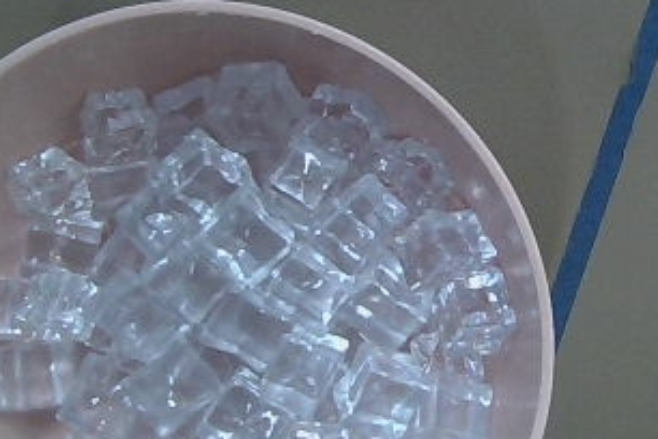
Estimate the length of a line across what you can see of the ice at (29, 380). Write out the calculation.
True span ≈ 2.3 cm
Endpoints: (29, 343), (29, 409)
Span in pixels = 409 - 343 = 66 px
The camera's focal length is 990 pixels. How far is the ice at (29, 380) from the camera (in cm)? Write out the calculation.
Depth = focal length · true span / span in pixels = 990 · 2.3 / 66 = 34.5 cm
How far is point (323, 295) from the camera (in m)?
0.329
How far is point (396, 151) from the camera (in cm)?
33.4
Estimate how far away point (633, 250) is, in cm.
38.4
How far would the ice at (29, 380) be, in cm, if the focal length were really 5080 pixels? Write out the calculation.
Depth = focal length · true span / span in pixels = 5080 · 2.3 / 66 = 177.0 cm
